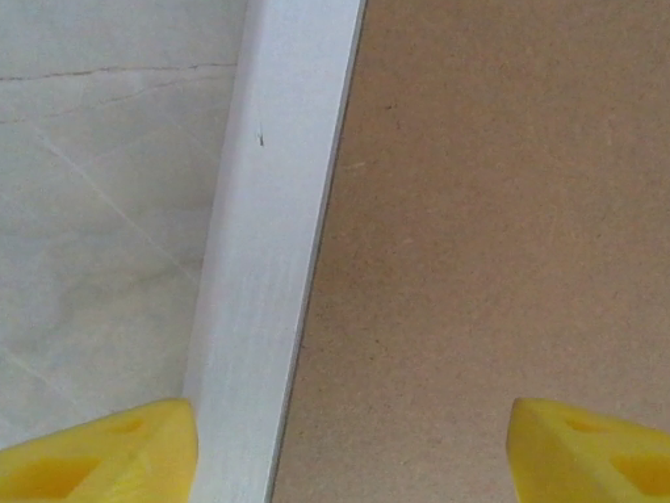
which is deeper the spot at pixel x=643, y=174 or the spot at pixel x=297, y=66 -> the spot at pixel x=643, y=174
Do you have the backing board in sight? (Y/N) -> Y
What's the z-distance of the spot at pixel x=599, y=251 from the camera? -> around 5.8 in
